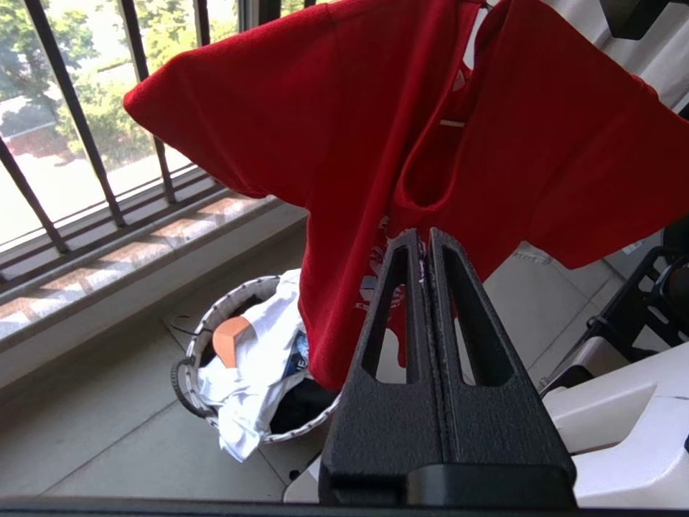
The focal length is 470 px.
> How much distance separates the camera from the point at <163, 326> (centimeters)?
144.7 cm
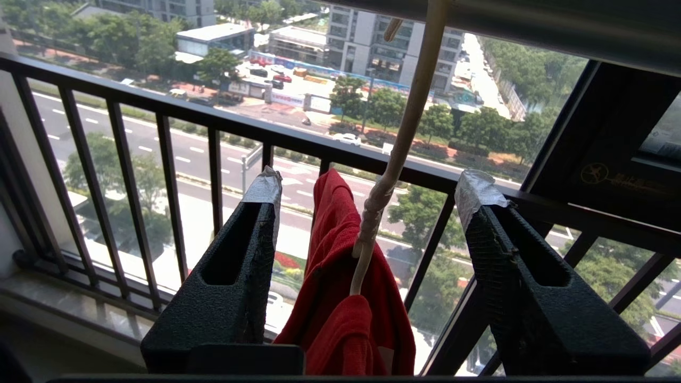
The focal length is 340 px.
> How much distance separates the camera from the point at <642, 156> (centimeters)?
47.8 cm
